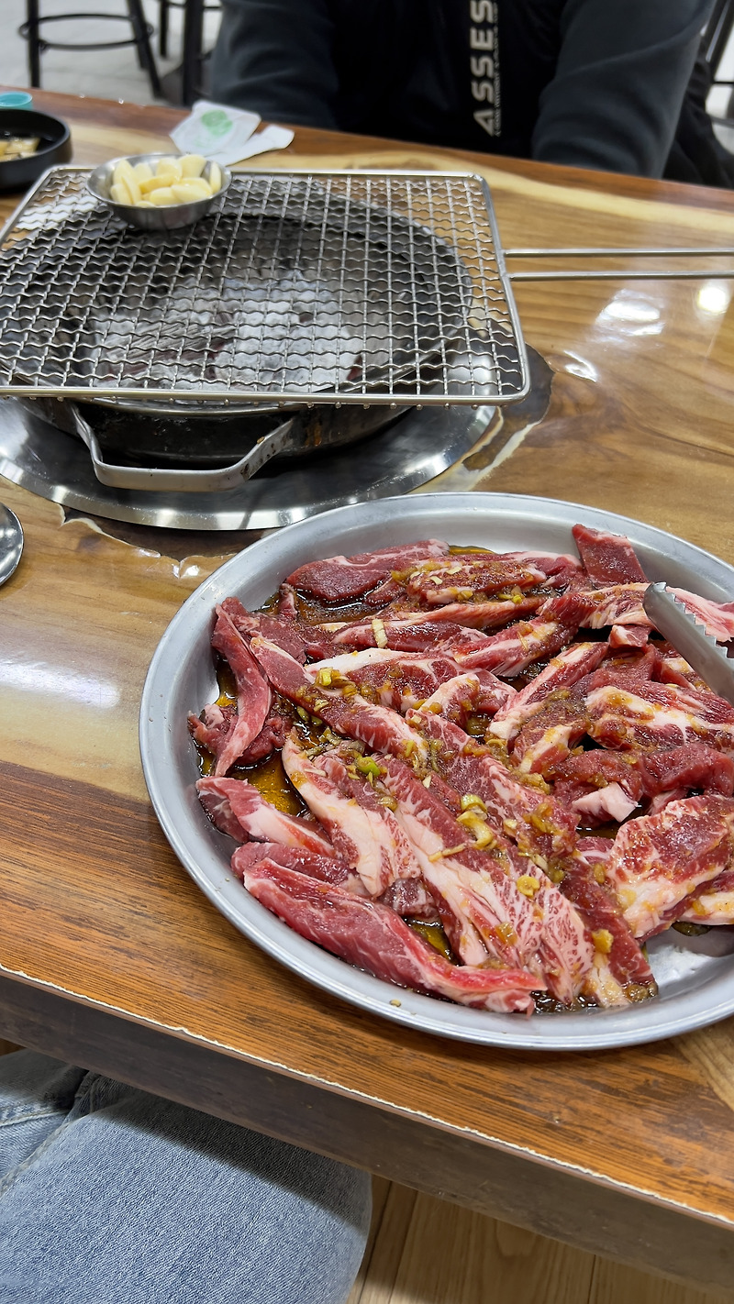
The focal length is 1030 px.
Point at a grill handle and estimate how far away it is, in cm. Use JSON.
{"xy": [186, 476], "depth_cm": 49.7}
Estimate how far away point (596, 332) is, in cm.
69.1
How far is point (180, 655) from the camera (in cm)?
46.8
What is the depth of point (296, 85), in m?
0.958
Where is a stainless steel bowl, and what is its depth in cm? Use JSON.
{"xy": [160, 214], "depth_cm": 63.6}
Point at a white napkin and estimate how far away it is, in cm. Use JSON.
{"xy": [226, 133], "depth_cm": 85.6}
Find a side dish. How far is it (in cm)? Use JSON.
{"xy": [164, 182], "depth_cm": 65.3}
